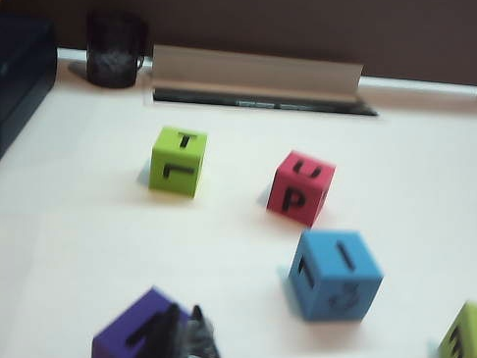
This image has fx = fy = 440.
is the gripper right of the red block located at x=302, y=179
no
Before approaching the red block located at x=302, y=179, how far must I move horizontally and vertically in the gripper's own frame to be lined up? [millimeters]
80 right, 163 down
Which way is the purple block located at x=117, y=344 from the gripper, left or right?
left
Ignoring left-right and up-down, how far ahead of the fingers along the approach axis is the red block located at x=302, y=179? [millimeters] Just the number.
301
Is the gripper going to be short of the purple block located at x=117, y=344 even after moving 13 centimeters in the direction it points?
no
